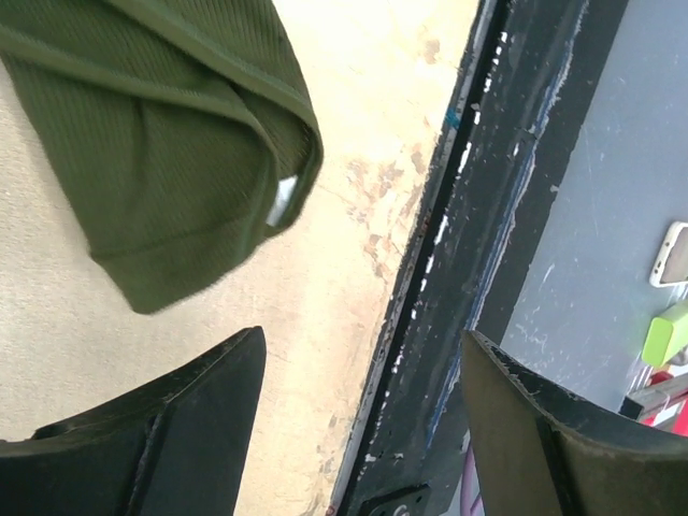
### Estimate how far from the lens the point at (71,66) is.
Approximately 13.6cm

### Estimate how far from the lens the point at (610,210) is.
Approximately 39.9cm

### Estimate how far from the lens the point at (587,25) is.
Approximately 28.9cm

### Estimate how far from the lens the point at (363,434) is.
Approximately 31.8cm

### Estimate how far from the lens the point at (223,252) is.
Approximately 18.4cm

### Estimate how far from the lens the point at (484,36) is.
Approximately 25.3cm

